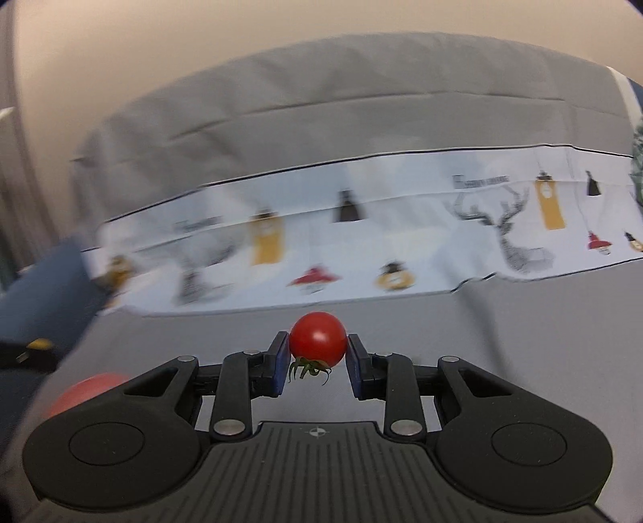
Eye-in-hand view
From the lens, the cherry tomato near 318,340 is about one hundred thirty-three millimetres away.
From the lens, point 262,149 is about five hundred fifty-six millimetres away.
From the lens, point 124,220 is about five hundred ninety-one millimetres away.
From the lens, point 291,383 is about three hundred forty-nine millimetres away.
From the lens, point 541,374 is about two hundred sixty-three millimetres away.
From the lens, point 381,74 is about five hundred thirteen millimetres away.
